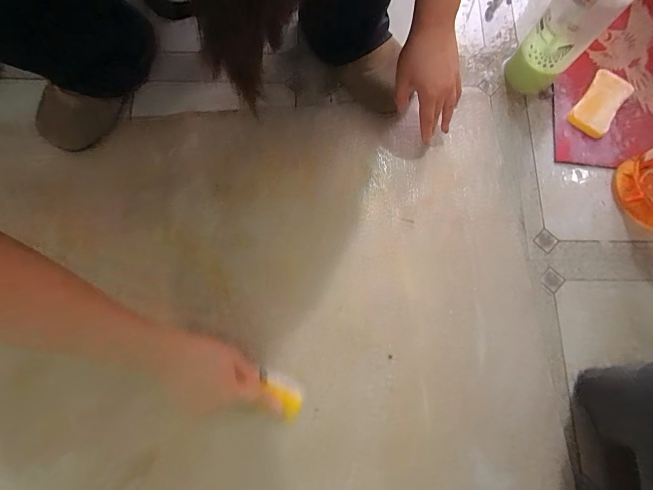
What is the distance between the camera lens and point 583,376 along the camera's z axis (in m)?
0.40

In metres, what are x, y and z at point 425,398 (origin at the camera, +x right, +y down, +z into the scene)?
(0.122, 0.190, 0.397)

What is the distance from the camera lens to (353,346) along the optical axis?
41.0 centimetres

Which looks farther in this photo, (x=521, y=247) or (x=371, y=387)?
(x=521, y=247)

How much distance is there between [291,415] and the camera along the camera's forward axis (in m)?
0.38

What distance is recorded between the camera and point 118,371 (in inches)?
15.72

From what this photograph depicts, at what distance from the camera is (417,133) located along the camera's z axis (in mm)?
479

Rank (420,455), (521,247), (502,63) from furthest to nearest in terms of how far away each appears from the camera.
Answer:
(502,63) > (521,247) > (420,455)

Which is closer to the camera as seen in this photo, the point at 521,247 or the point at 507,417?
the point at 507,417

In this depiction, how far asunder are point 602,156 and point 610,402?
0.34m

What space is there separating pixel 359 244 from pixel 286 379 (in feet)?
0.65

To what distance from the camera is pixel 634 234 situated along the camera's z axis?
447 millimetres

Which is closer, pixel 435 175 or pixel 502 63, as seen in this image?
pixel 435 175

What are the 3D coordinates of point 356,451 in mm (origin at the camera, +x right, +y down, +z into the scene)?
(36, 246, 383)

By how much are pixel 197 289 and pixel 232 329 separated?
71 millimetres

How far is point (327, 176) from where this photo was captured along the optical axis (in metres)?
0.46

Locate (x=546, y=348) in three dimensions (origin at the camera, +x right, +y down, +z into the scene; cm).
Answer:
(28.6, 13.4, 41.6)

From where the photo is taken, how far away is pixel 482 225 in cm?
45.1

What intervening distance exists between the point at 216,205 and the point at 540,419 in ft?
1.65

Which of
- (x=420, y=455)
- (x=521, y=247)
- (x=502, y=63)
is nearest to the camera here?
(x=420, y=455)

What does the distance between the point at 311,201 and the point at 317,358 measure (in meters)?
0.21

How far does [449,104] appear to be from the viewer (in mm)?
423

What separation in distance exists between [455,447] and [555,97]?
52.4cm
